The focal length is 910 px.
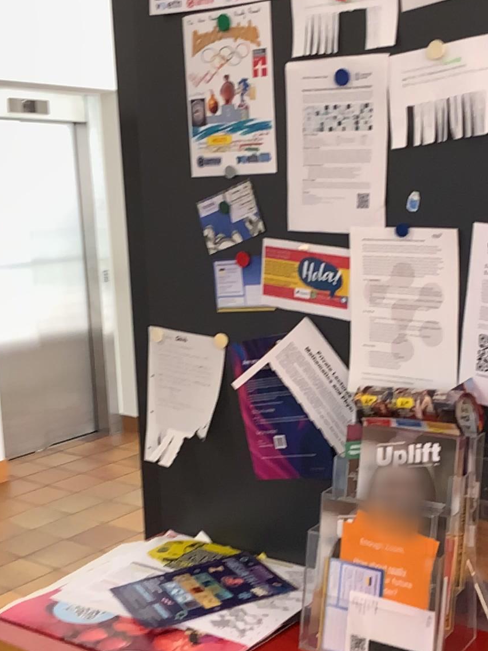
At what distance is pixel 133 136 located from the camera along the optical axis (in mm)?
1916

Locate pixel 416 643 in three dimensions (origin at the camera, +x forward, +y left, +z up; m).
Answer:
(1.37, -0.26, -0.49)

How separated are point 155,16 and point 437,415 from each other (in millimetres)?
967

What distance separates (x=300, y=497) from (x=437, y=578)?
0.42 meters

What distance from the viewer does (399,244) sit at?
1.55 metres

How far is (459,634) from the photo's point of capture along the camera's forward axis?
1.46 metres

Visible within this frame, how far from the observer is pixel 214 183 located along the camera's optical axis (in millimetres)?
1802

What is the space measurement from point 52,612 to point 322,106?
1.01 metres

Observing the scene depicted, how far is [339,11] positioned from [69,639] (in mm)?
1146

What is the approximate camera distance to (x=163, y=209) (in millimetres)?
1887

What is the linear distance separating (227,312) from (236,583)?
521mm

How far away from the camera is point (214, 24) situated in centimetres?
174

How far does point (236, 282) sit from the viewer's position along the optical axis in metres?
1.80

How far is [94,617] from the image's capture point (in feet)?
5.21

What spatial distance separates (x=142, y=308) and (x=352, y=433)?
59 cm

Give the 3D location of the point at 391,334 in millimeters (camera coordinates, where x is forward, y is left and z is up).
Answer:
(1592, -258, -15)

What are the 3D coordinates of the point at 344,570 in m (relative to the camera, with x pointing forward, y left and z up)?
(1.46, -0.16, -0.40)

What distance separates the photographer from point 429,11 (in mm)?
1452
